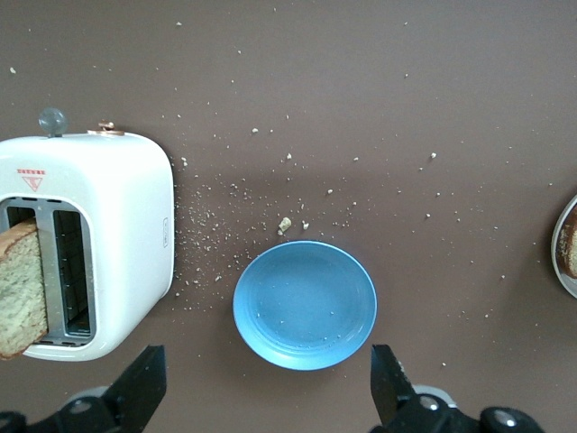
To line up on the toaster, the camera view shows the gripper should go up.
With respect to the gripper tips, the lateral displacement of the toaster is 16.2 centimeters to the left.
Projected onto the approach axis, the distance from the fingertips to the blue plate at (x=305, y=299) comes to 32.8 centimeters.
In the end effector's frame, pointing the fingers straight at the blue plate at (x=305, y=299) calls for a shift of 2.9 centimeters to the right and 8.0 centimeters down.
